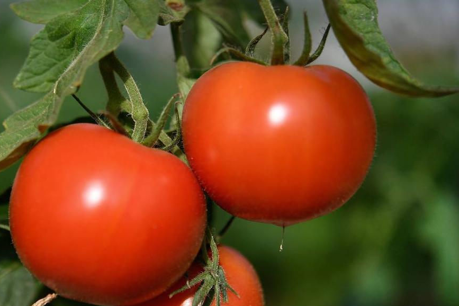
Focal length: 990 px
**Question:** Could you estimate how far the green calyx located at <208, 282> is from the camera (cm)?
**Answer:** 38.2 cm

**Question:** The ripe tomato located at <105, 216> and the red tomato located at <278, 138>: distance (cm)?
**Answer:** 6.7 cm

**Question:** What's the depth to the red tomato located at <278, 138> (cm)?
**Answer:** 34.8 cm

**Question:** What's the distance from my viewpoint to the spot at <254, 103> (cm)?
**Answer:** 35.2 cm

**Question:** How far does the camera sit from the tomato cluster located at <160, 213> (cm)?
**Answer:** 35.2 cm

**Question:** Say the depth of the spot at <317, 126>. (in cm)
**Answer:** 34.9 cm

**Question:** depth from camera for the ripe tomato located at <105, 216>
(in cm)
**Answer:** 34.8 cm

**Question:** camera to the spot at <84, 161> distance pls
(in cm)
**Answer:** 35.4 cm

